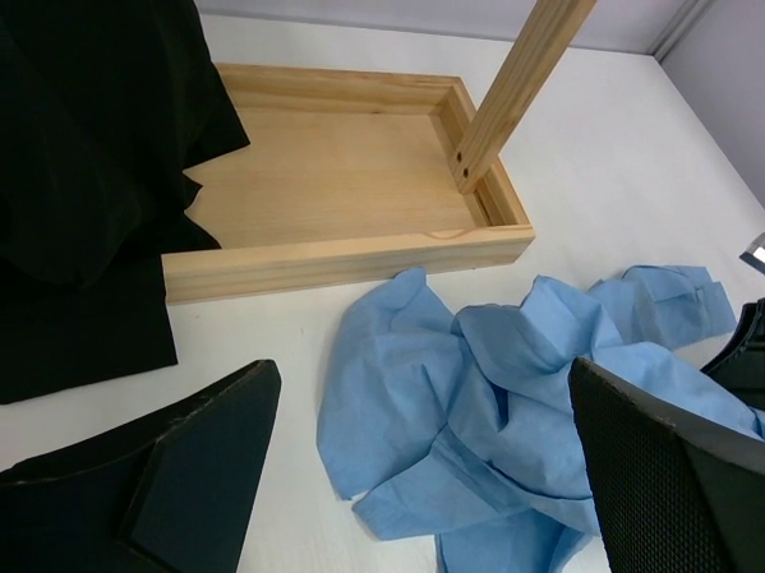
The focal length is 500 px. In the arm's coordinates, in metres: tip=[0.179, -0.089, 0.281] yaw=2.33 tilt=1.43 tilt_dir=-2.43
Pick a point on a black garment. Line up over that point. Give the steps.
Black garment: pixel (90, 153)
Where the gripper would land: (309, 513)
Gap right in the picture ≈ -0.145 m
Gap up in the picture ≈ 0.128 m
Picture right, in the arm's axes = (cos(yaw), sin(yaw)) = (cos(2.33), sin(2.33)) = (-0.688, 0.725)
Picture up, in the arm's axes = (-sin(yaw), cos(yaw)) = (-0.725, -0.688)
Move = gap right × picture right + gap up × picture up = -0.145 × (-0.688, 0.725) + 0.128 × (-0.725, -0.688) = (0.007, -0.193) m
New position = tip + move = (0.179, -0.089) + (0.007, -0.193) = (0.186, -0.282) m
Distance to move = √(0.007² + (-0.193)²) = 0.193 m
Lined up before moving (within 0.02 m)? 0.193 ≥ 0.02, so no
